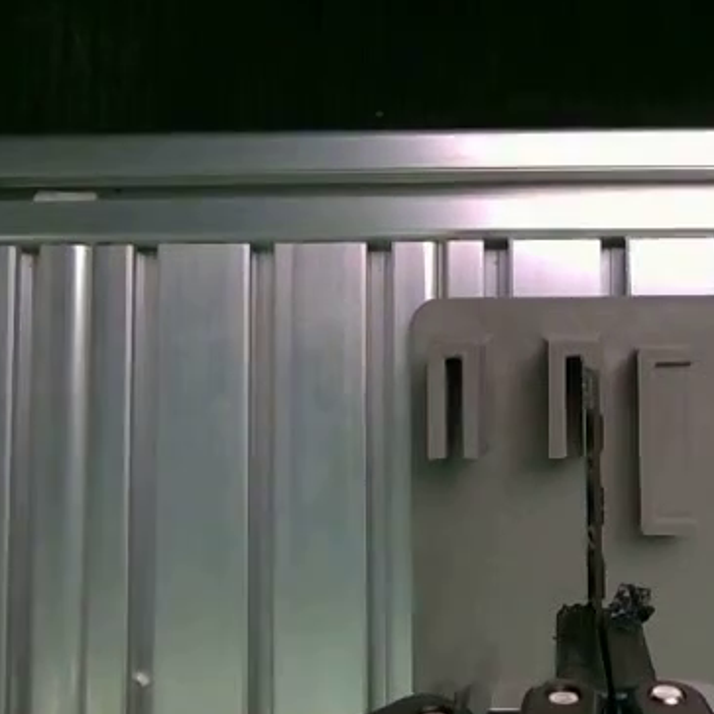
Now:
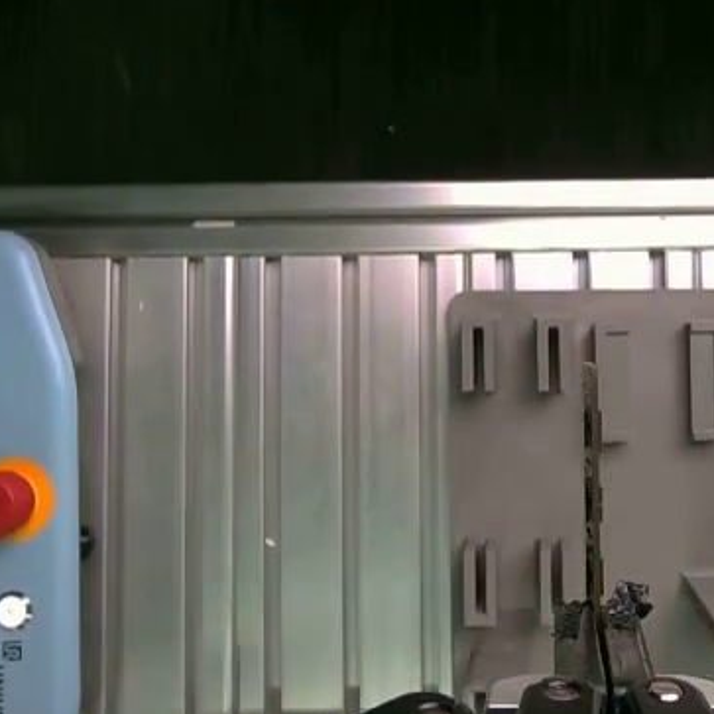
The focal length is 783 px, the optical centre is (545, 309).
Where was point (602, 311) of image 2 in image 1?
[648, 329]
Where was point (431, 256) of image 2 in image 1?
[386, 245]
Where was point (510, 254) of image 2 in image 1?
[506, 242]
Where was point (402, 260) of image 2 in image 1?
[342, 251]
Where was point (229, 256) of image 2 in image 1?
[79, 245]
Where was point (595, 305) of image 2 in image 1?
[636, 320]
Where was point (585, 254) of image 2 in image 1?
[620, 242]
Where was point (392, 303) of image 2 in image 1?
[326, 316]
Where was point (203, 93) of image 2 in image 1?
[169, 73]
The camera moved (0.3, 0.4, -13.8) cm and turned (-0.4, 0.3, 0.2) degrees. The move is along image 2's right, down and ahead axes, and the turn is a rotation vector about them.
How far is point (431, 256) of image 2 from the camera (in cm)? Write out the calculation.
In image 1: (386, 245)
Lens distortion: small
With the camera's turn undone = (386, 245) rotated by (0.4, -0.3, -0.2) degrees = (381, 240)
Shift in x = 381 - 431 = -50 px
Pixels from centre = 381 - 545 = -164 px
Depth = (focal length * move right - pixels from centre * move ahead) / shift = (783 * 0.3 - (-164) * (-13.8)) / (-50) = (234.9 - 2263.2) / (-50) = -2028.3 / (-50) = 40.6 cm
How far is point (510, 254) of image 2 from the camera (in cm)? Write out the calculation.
In image 1: (506, 242)
Lens distortion: small
With the camera's turn undone = (506, 242) rotated by (0.4, -0.3, -0.2) degrees = (502, 237)
Shift in y = 237 - 254 = -17 px
Pixels from centre = 237 - 309 = -72 px
Depth = (focal length * move down - pixels from centre * move ahead) / shift = (783 * 0.4 - (-72) * (-13.8)) / (-17) = (313.2 - 993.6) / (-17) = -680.4 / (-17) = 40.0 cm
